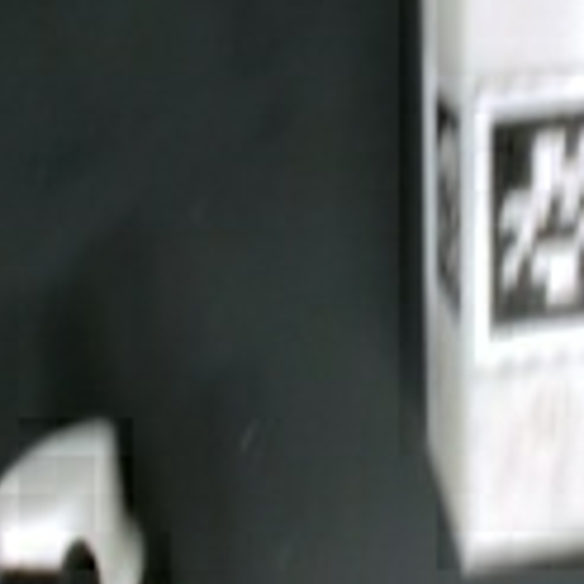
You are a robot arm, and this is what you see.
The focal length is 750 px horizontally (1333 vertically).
- distance camera to the spot at 481,401: 12.1cm
- lens-to-spot at 187,367 distance: 14.8cm
- the spot at 121,548 observed depth: 13.7cm
